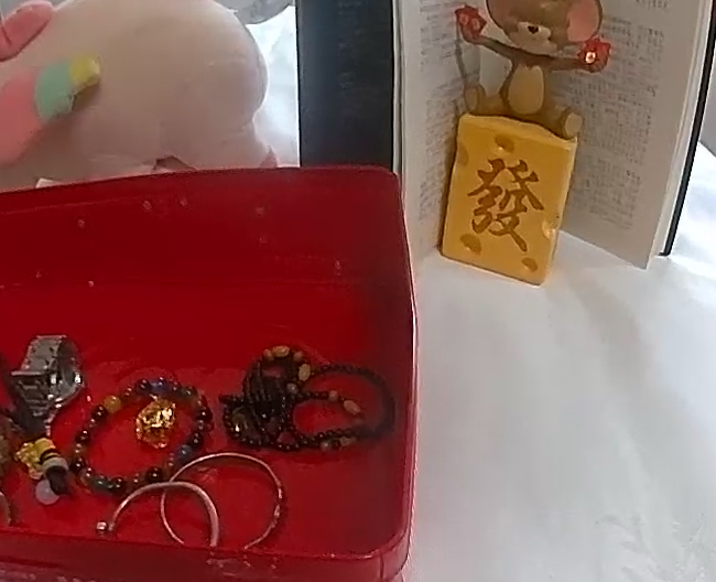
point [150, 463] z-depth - 27 centimetres.
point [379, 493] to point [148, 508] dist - 9 centimetres.
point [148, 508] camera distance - 25 centimetres.
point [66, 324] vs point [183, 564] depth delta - 19 centimetres.
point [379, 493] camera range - 26 centimetres.
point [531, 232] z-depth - 38 centimetres.
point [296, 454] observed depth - 27 centimetres.
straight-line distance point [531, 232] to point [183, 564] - 28 centimetres.
